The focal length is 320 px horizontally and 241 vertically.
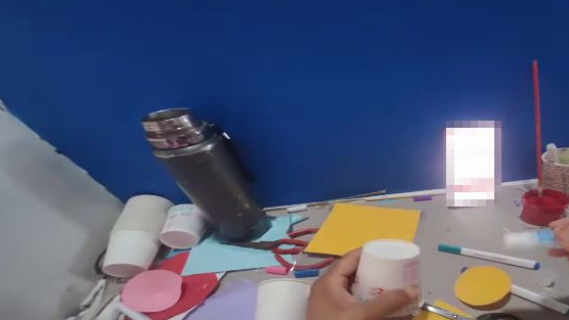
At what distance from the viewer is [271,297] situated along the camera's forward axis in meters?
0.335

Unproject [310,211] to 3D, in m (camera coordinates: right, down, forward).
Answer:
(0.042, 0.114, 0.562)

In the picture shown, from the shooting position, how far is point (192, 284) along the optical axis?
1.461 ft

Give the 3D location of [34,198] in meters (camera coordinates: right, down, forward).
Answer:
(-0.314, 0.076, 0.517)

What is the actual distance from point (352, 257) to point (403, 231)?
0.208 metres

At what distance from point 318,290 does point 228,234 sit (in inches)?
12.01

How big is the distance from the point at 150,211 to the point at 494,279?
1.713ft

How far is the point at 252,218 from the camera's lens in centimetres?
52.4

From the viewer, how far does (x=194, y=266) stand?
487 millimetres

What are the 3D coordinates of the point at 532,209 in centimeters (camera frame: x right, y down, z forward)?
(34.6, 8.0, 38.7)

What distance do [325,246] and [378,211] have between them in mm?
131

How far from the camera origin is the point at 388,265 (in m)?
0.242

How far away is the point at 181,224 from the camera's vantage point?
52.8cm

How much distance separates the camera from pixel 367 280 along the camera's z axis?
247 millimetres

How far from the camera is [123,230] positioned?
21.21 inches

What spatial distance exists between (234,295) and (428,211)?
1.087 ft

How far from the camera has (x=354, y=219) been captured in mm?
499
